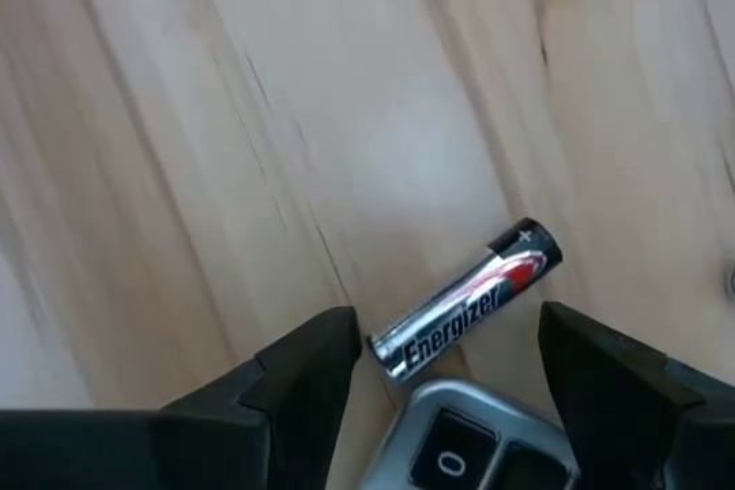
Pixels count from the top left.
jaw alignment to the grey calculator ... Right by 0.2 cm; down by 1.9 cm.
fingertip-to-Energizer battery lateral offset ... Right by 0.4 cm.
the grey calculator camera range ... 9.7 cm.
